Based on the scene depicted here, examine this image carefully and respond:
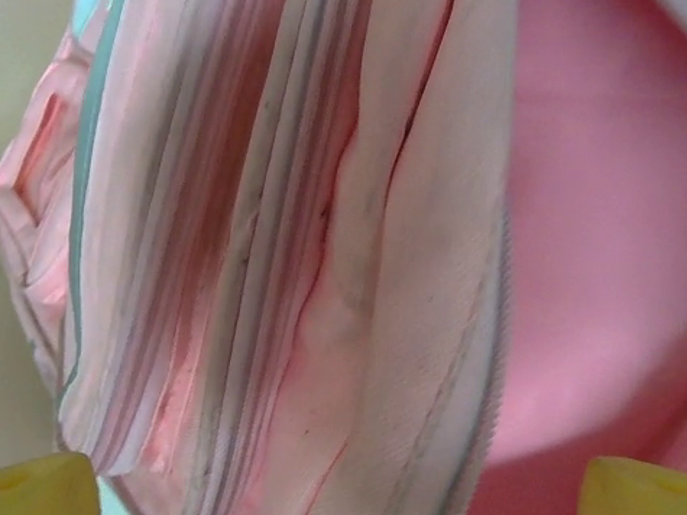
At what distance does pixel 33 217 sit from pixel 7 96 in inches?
10.14

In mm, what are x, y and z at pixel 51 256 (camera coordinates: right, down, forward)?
(-152, 0, 294)

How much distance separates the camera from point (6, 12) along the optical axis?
0.435 m

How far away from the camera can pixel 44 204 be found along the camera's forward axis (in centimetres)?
30.6

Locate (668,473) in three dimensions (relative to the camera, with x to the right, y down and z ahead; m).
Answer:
(0.047, 0.031, 0.082)

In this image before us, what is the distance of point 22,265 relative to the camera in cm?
30.4

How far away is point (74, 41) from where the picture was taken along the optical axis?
11.97 inches

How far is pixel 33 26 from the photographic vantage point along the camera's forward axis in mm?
453

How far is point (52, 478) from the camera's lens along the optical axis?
0.079 metres

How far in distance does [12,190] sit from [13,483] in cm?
29.5

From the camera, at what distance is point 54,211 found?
0.298 metres

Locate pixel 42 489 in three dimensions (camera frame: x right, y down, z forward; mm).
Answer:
(-42, 32, 76)

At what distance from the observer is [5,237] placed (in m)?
0.313

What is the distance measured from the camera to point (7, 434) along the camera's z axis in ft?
1.539
